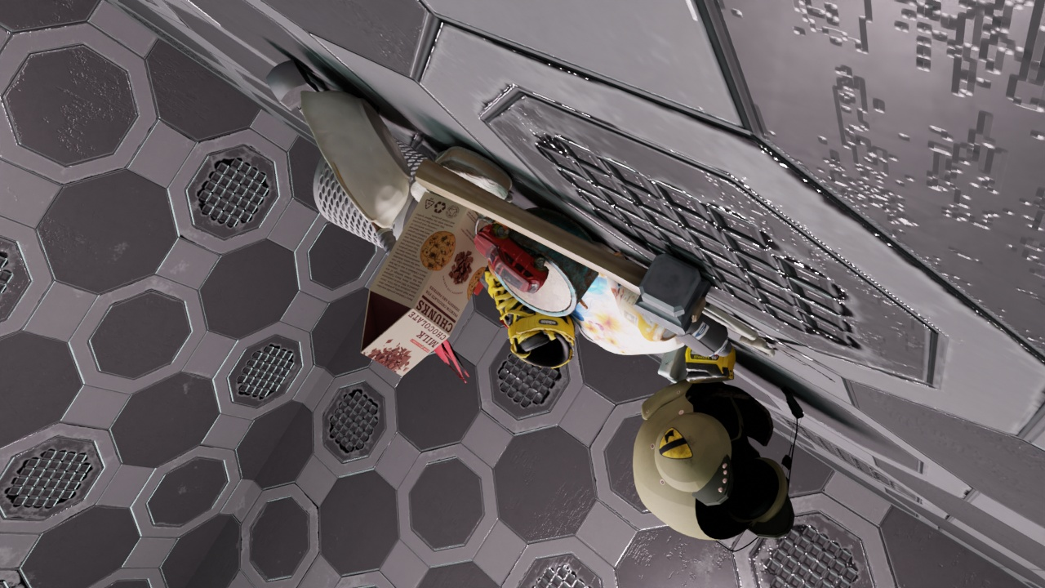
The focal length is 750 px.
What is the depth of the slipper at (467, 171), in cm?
89.9
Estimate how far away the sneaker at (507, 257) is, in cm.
103.2
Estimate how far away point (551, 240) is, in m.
0.719
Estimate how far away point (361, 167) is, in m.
0.880
